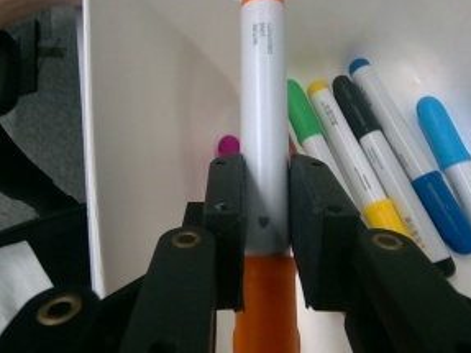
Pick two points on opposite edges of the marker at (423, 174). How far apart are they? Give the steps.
Physical size: about 13.3 cm
Edges: (357, 59), (469, 252)
Size in the image = sqrt((469 - 357)^2 + (252 - 59)^2) = 223 px
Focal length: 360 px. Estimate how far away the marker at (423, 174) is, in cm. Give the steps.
Distance = focal length * physical size / size in the image = 360 * 13.3 / 223 = 21.5 cm
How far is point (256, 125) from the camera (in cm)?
10.9
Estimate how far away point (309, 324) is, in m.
0.201
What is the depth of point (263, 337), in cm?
8.8
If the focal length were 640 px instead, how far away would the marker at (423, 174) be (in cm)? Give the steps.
Distance = focal length * physical size / size in the image = 640 * 13.3 / 223 = 38.2 cm
